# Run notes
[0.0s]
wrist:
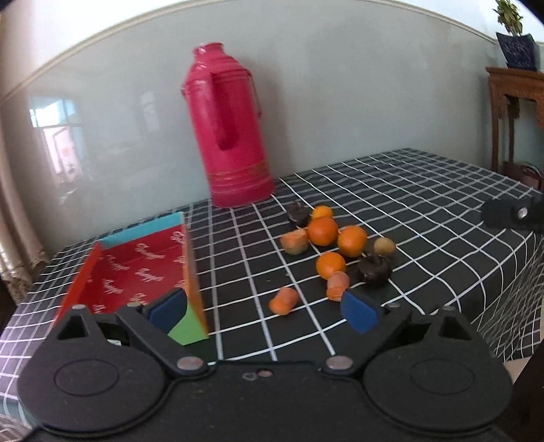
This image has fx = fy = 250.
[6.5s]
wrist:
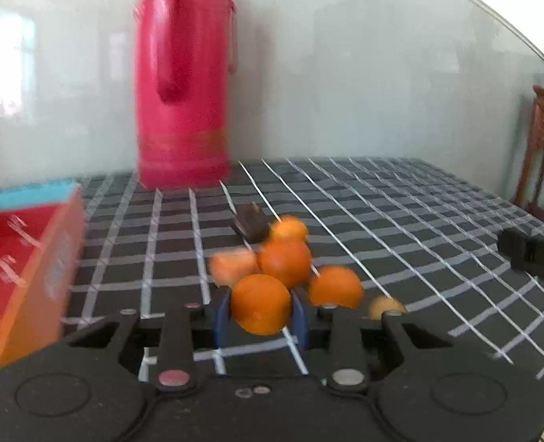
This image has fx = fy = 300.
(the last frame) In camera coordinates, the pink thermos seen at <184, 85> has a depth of 338 millimeters.
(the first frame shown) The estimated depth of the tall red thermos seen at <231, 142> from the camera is 464 millimeters.
